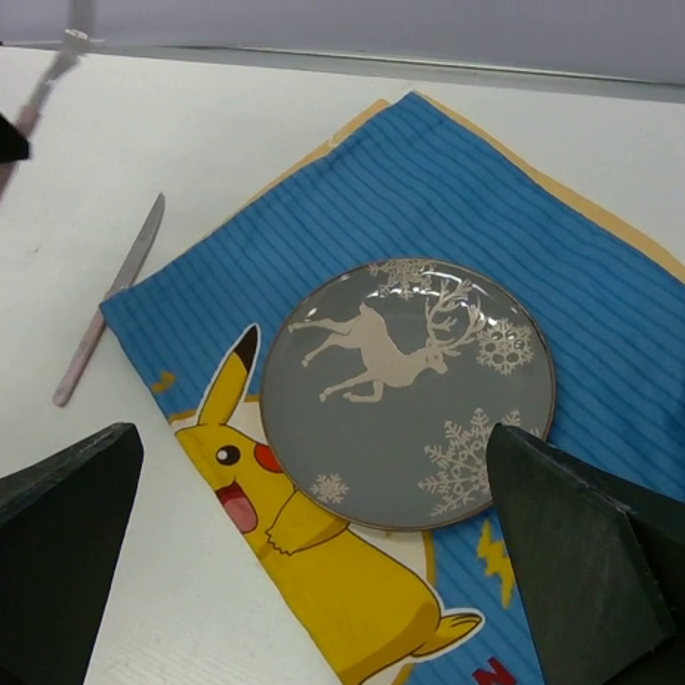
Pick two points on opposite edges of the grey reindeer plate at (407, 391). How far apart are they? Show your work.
Real size ≈ 21.0 cm
Edge pixels: (315, 499), (494, 282)
Apparent size = √((494 − 315)² + (499 − 282)²) = 281 px
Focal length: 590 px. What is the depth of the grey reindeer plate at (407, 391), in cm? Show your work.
Distance from the camera = focal length × real size / apparent size = 590 × 21.0 / 281 = 44.1 cm
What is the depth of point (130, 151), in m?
0.635
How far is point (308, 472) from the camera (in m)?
0.418
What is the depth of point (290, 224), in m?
0.534
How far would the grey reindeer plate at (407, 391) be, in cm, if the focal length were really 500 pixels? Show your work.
Distance from the camera = focal length × real size / apparent size = 500 × 21.0 / 281 = 37.4 cm
